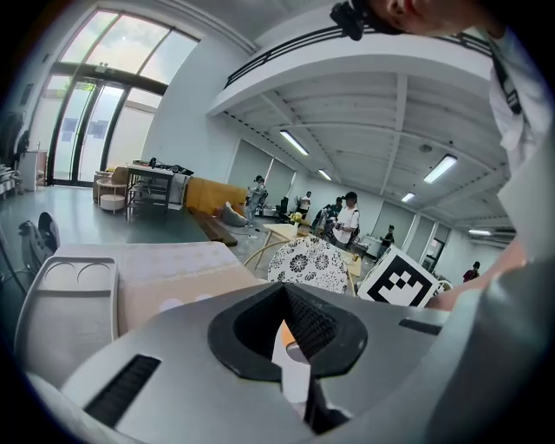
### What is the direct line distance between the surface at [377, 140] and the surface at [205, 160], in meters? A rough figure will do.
3.89 m

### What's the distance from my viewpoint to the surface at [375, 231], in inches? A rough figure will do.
189 in

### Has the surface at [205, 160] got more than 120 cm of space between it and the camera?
yep

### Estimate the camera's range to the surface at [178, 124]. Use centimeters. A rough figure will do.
208 cm

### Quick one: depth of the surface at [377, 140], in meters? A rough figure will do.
1.88 m

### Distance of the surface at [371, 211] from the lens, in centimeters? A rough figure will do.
473 cm

